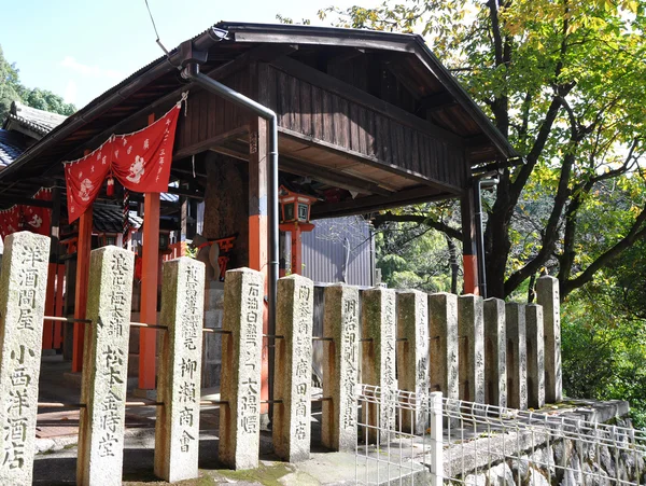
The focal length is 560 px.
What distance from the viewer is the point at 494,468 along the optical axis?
5824 mm

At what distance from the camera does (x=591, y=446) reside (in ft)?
25.0

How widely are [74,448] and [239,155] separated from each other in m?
5.36

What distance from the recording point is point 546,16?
8.39 meters

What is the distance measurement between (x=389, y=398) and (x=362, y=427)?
52 centimetres

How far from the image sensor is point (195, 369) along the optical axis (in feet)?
14.4

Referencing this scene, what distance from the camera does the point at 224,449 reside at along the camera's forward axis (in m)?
4.58

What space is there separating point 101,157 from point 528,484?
26.6ft

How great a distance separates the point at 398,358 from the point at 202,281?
2776 millimetres

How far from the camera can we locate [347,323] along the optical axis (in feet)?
18.2

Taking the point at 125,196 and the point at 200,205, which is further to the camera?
the point at 200,205

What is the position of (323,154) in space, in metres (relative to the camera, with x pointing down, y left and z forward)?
(-1.38, -0.01, 8.72)

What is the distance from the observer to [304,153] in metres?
8.71

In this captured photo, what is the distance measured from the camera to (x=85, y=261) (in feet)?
34.1

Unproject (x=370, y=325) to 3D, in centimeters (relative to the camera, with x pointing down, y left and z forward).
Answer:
(88, -51, 597)

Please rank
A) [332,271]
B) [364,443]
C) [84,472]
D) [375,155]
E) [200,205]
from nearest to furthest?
1. [84,472]
2. [364,443]
3. [375,155]
4. [200,205]
5. [332,271]

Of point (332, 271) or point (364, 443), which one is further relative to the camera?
point (332, 271)

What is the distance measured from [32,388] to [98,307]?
644mm

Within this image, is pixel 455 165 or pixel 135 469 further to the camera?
pixel 455 165

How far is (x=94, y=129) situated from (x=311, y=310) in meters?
6.51

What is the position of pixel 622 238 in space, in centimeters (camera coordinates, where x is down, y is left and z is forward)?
(-10, -708, 1321)

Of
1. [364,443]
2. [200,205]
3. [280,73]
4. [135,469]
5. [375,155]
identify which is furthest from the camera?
[200,205]

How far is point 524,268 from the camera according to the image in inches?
493
